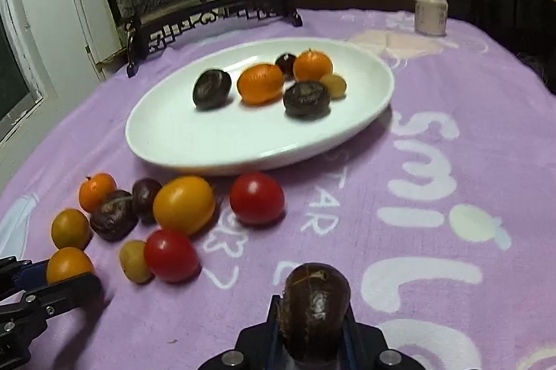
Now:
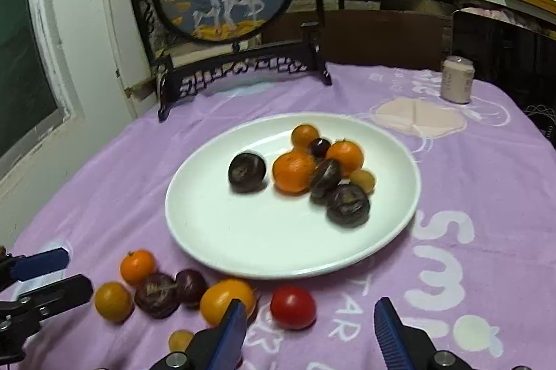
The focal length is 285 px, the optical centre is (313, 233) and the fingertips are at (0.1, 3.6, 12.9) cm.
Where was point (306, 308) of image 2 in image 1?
[272, 197]
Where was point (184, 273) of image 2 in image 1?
[140, 183]
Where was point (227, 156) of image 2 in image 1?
[192, 81]
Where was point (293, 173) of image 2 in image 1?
[258, 82]
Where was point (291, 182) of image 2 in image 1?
[257, 91]
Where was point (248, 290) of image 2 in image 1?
[207, 187]
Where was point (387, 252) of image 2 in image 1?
[364, 145]
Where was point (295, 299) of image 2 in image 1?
[258, 186]
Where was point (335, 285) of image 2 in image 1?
[307, 180]
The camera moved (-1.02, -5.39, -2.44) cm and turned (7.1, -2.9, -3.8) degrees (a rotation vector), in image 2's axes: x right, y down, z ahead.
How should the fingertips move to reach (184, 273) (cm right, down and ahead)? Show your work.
Match in image 1: (140, 183)
Lens distortion: too large to triangulate
Estimated depth ≈ 20.7 cm
Right of the camera ≈ -10.2 cm
Down from the camera ≈ 3.2 cm
Offset = (right, down, depth) - fingertips = (-10.2, 3.2, 20.7) - (0.1, 3.6, 12.9) = (-10.3, -0.4, 7.8) cm
Between the fingers? no
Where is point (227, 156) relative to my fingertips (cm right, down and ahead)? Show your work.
Match in image 1: (192, 81)
Lens distortion: too large to triangulate
Estimated depth ≈ 33.7 cm
Right of the camera ≈ -10.8 cm
Down from the camera ≈ -9.6 cm
Offset = (right, down, depth) - fingertips = (-10.8, -9.6, 33.7) - (0.1, 3.6, 12.9) = (-10.9, -13.2, 20.8) cm
Between the fingers? no
